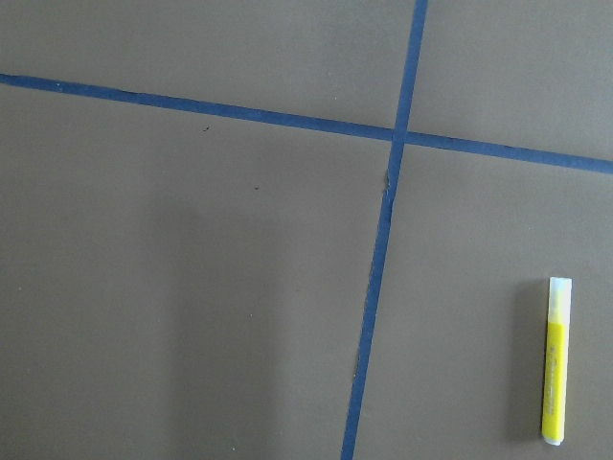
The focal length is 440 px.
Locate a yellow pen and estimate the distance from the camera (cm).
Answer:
[557, 359], 35.5 cm

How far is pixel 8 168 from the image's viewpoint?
0.38 m

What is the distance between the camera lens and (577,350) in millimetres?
361

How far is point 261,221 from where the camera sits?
37.0cm

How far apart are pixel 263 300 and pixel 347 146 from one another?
14.6 centimetres

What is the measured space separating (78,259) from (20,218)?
62 mm

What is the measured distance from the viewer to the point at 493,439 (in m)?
0.36

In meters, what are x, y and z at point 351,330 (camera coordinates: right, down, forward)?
(0.036, 0.084, 0.368)

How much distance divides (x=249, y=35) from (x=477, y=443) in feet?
1.27

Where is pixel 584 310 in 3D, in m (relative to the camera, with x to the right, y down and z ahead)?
(0.226, 0.066, 0.360)

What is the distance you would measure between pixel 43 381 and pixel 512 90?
0.46m

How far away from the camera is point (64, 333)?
0.38 metres

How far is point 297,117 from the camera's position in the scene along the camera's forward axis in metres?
0.37

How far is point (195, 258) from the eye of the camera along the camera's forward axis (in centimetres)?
37.3

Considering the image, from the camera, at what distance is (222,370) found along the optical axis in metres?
0.37
